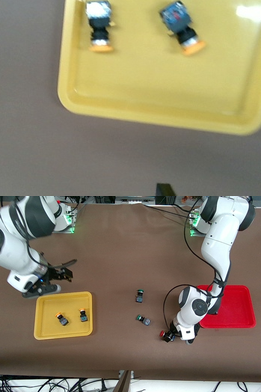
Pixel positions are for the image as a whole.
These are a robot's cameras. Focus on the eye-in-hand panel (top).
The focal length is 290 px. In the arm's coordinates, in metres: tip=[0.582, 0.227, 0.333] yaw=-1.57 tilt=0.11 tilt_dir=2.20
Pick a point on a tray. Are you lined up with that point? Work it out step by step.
Tray: pixel (165, 116)
Where the gripper would land: (101, 84)
Gap right in the image ≈ 0.106 m
Gap up in the image ≈ -0.050 m
Image right, in the arm's axes = (cos(yaw), sin(yaw)) = (cos(-1.57), sin(-1.57)) = (0.001, -1.000)
Image up, in the arm's axes = (-sin(yaw), cos(yaw)) = (1.000, 0.001)
Move = gap right × image right + gap up × image up = 0.106 × (0.001, -1.000) + (-0.050) × (1.000, 0.001) = (-0.050, -0.106) m
New position = tip + move = (0.582, 0.227) + (-0.050, -0.106) = (0.532, 0.121) m
Length of the move = √((-0.050)² + (-0.106)²) = 0.117 m
Lined up (within 0.02 m)? 0.117 ≥ 0.02, so no
